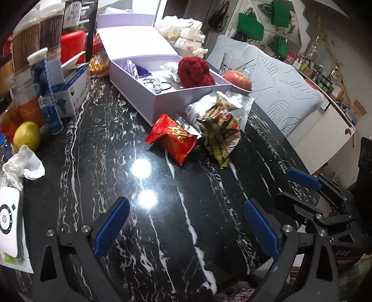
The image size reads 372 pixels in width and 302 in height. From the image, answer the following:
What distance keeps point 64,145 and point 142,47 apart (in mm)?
346

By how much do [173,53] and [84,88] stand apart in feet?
0.962

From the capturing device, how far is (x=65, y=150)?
0.516 feet

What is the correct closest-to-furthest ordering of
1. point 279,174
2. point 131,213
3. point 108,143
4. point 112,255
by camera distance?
point 112,255 < point 131,213 < point 108,143 < point 279,174

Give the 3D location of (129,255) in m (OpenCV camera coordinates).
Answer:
(-0.057, 0.100, 0.112)

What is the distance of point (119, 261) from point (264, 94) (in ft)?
2.212

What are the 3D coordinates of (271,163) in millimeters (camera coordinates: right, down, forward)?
(174, 11, 253)

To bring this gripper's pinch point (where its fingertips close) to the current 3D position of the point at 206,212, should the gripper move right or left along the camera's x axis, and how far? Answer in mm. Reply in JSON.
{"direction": "right", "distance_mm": 26}

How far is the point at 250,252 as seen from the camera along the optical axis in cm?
13.9

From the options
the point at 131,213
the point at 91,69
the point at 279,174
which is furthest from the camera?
the point at 91,69

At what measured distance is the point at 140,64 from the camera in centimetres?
32.3

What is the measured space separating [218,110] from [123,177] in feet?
0.496

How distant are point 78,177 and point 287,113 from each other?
2.079 ft

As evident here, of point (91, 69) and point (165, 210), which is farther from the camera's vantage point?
point (91, 69)

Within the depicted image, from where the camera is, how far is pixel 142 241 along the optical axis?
0.410 ft

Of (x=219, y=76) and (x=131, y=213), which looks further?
(x=219, y=76)

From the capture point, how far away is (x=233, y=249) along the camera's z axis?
0.456ft

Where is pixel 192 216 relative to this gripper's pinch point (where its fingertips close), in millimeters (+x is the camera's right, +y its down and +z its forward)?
(9, 34, 26)

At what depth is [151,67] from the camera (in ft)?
1.160

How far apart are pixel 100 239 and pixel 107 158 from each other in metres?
0.135

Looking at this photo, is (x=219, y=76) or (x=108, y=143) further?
(x=219, y=76)

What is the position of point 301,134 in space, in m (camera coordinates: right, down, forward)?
(1.272, -0.250, 1.173)

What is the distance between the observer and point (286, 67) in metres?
0.428

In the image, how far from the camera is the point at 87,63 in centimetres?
20.5

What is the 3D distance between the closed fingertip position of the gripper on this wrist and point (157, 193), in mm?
47

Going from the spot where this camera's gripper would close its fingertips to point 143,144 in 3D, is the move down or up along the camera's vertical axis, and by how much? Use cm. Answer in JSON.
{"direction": "up", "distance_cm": 5.3}

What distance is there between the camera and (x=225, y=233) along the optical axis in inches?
5.94
